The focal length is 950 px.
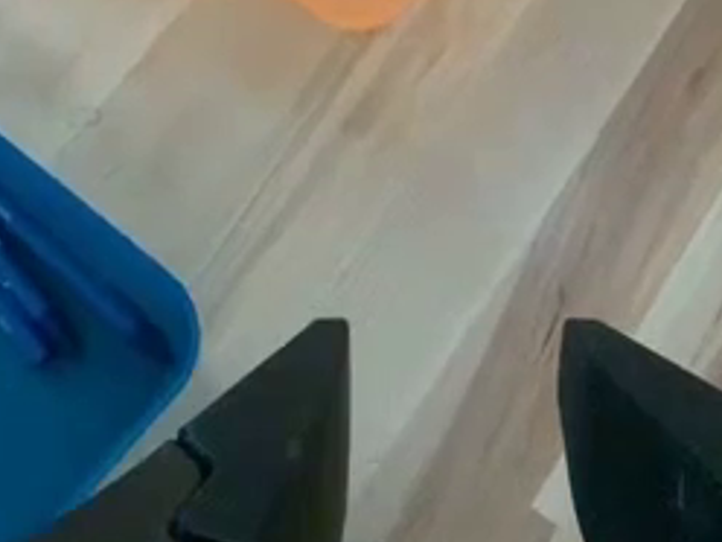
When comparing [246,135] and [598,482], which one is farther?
[246,135]

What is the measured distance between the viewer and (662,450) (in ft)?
0.255

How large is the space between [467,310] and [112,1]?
0.151 meters

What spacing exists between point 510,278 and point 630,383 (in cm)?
21.1

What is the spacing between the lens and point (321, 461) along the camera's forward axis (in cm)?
8.0

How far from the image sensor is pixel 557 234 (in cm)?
30.1

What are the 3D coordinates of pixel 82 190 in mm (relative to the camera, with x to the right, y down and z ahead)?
(-85, -25, 290)

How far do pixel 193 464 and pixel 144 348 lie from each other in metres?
0.216

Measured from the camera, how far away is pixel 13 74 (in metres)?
0.295

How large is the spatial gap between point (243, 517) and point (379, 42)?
26.1 cm

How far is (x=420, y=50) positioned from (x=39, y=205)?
0.130 meters

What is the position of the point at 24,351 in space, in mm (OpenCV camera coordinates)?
(-96, 23, 275)

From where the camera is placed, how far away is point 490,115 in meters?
0.307

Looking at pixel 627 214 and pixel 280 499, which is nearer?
pixel 280 499

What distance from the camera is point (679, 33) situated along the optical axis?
0.318 metres

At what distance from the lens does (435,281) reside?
0.295 meters

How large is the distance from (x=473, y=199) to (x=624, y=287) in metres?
0.056

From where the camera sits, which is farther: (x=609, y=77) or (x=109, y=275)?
(x=609, y=77)

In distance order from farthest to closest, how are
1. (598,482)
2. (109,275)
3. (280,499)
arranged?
(109,275) → (598,482) → (280,499)

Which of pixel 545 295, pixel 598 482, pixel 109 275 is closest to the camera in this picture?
pixel 598 482

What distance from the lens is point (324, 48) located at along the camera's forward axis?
0.306 meters

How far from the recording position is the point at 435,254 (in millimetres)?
297

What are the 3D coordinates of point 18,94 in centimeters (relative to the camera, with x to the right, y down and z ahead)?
(-10.7, -5.5, 29.4)
